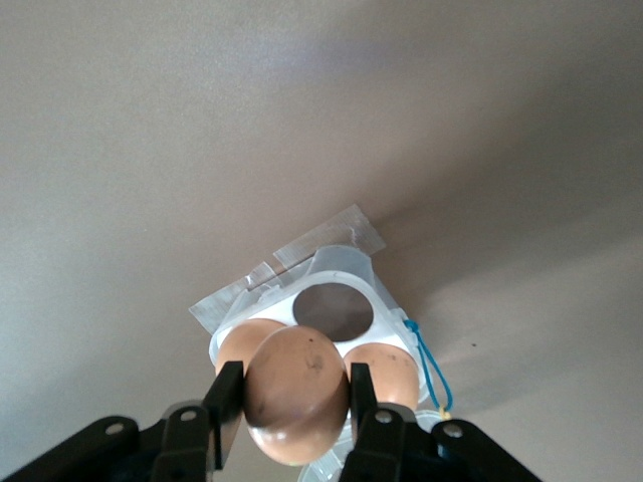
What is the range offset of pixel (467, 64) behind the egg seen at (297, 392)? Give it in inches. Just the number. 1.3
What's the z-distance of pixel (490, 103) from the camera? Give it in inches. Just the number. 6.8
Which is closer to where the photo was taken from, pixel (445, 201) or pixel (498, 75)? pixel (498, 75)
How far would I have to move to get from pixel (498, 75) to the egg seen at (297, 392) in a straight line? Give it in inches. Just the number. 6.1
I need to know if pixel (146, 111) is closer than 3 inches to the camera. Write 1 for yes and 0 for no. 0
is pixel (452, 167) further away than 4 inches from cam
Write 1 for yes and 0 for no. 1
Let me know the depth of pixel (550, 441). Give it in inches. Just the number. 10.6
